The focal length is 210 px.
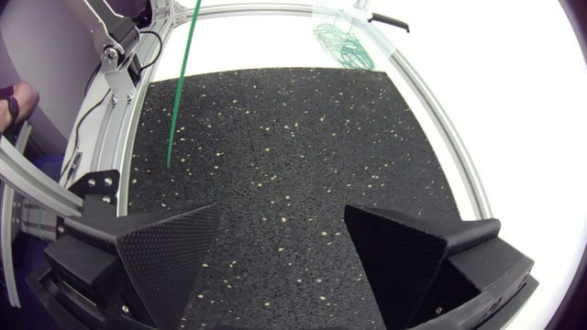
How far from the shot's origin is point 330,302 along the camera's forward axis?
22.1 centimetres

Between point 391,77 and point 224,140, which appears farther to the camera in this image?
point 391,77

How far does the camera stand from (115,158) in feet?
0.84

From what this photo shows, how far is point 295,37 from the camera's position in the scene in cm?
53.9

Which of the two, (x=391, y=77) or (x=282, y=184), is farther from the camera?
(x=391, y=77)

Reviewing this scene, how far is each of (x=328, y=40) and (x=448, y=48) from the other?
0.34 meters

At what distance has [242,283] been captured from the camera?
8.78 inches

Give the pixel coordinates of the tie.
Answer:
[179, 92]

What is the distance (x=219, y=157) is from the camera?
30.7 cm

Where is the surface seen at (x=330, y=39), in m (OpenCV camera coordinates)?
(0.116, -0.291, 0.464)

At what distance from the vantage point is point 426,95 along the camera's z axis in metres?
0.46

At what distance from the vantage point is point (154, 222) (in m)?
0.05

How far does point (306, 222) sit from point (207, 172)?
15.9cm

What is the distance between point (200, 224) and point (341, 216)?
24.2cm

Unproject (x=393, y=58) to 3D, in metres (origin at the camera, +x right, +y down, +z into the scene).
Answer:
(0.347, -0.307, 0.548)

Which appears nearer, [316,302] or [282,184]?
[316,302]

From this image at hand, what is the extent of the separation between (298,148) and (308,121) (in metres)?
0.06

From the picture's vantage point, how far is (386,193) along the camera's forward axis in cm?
31.0
